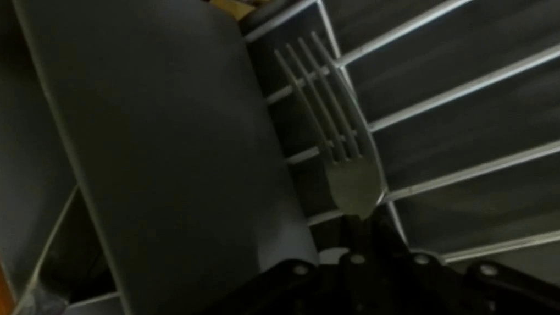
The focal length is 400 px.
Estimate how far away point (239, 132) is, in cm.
16.3
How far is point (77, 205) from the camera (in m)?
0.130
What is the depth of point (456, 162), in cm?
17.2
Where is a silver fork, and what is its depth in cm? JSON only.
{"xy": [355, 184], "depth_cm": 17.8}
